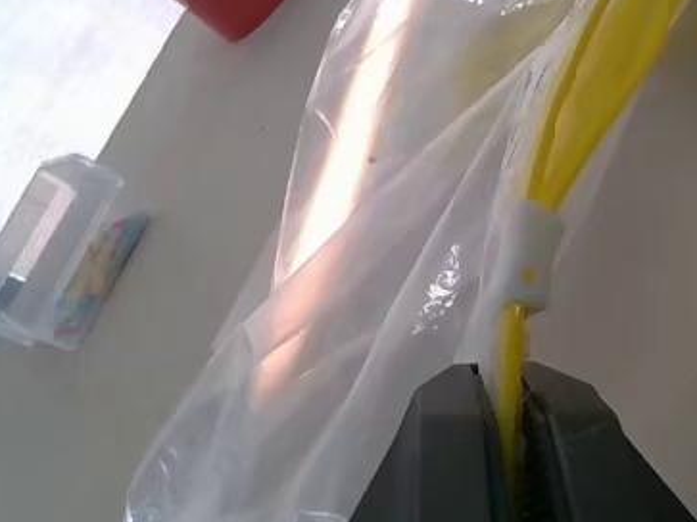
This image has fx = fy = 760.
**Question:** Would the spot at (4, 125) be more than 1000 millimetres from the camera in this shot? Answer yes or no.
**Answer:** No.

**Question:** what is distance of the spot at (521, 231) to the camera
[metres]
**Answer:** 0.088 metres.

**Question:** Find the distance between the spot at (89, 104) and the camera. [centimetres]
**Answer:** 82.7 centimetres.

